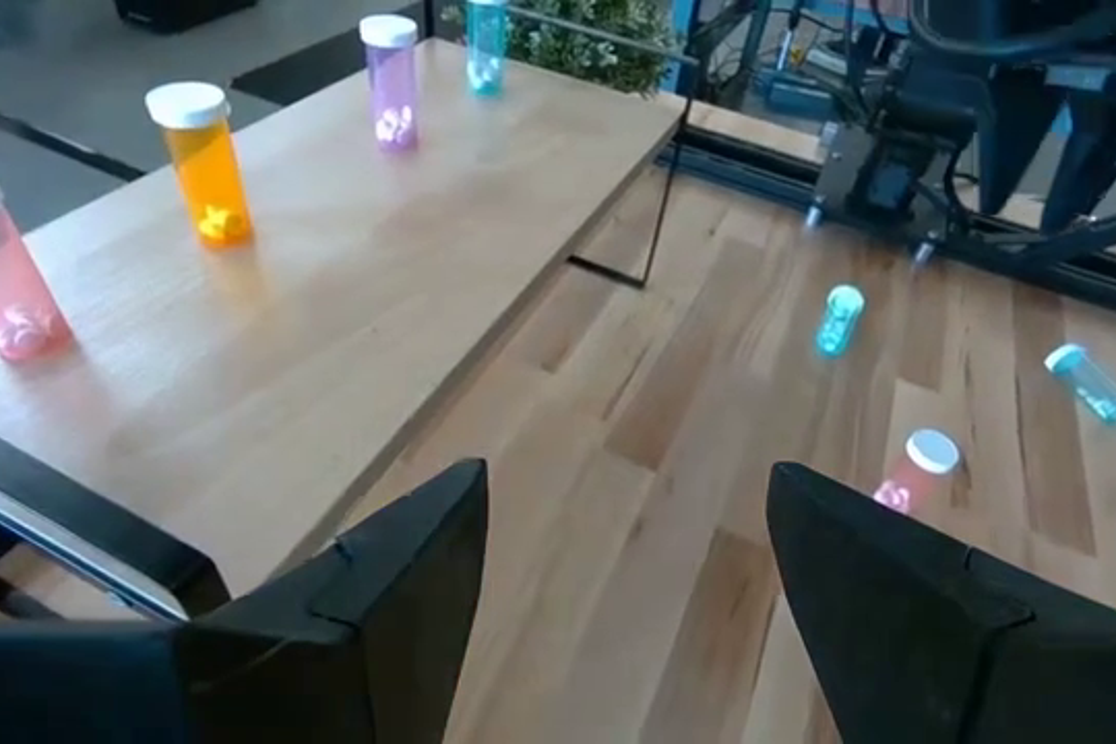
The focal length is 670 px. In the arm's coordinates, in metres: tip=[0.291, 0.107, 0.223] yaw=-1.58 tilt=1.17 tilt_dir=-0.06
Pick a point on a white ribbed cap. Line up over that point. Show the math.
White ribbed cap: at (391, 32)
Spot straight below the gripper: below the image
Error right in the image ≈ -0.101 m
Error up in the image ≈ 0.288 m
Image right, in the arm's axes = (cos(yaw), sin(yaw)) = (cos(-1.58), sin(-1.58)) = (-0.009, -1.000)
Image up, in the arm's axes = (-sin(yaw), cos(yaw)) = (1.000, -0.009)
Move = error right × image right + error up × image up = -0.101 × (-0.009, -1.000) + 0.288 × (1.000, -0.009) = (0.289, 0.098) m
Target = tip + move = (0.291, 0.107) + (0.289, 0.098) = (0.580, 0.205) m
Length of the move = √(0.289² + 0.098²) = 0.305 m
Lined up before the move (within 0.02 m)? 0.305 ≥ 0.02, so no
